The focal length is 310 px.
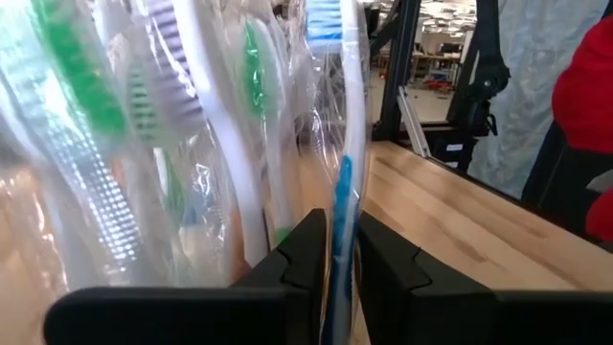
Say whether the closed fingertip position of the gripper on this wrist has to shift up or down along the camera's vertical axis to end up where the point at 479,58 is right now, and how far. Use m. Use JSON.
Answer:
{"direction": "up", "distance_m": 0.276}

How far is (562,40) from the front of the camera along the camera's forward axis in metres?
1.697

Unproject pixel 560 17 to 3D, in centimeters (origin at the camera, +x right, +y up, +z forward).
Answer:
(138.5, 86.3, 168.5)

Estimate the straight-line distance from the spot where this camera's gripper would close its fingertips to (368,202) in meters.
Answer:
0.276

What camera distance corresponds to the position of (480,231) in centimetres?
33.3

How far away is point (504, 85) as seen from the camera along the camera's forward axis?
680mm

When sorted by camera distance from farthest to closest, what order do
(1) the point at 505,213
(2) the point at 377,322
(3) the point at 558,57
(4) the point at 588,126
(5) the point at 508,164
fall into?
(5) the point at 508,164 > (3) the point at 558,57 > (4) the point at 588,126 > (1) the point at 505,213 > (2) the point at 377,322

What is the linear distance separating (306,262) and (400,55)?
58.5 cm

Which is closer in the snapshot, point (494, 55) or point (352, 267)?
point (352, 267)

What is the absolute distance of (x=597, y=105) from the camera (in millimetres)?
582

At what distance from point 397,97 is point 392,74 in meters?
0.045

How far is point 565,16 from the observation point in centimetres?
166.7

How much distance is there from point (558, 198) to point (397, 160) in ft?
5.658

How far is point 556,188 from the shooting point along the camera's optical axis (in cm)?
172.1

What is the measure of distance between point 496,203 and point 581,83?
41.3 cm

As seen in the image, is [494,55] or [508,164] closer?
[494,55]

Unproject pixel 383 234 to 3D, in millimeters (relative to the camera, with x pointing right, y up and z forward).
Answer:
(20, -16, 84)

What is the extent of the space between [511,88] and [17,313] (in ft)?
7.887

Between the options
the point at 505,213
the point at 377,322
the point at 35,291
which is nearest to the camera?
the point at 377,322

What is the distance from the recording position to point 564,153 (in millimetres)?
1658

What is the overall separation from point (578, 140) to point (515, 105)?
154.5 cm

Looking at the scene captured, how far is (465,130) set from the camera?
0.702m

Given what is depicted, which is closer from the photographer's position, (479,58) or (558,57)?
(479,58)

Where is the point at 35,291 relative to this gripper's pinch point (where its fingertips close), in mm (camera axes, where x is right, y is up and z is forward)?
(-206, -65, 111)

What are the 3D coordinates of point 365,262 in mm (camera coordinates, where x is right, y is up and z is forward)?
(16, -24, 86)

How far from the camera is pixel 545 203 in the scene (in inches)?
70.69

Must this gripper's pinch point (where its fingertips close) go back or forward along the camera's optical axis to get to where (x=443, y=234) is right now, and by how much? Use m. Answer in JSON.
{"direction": "forward", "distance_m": 0.212}
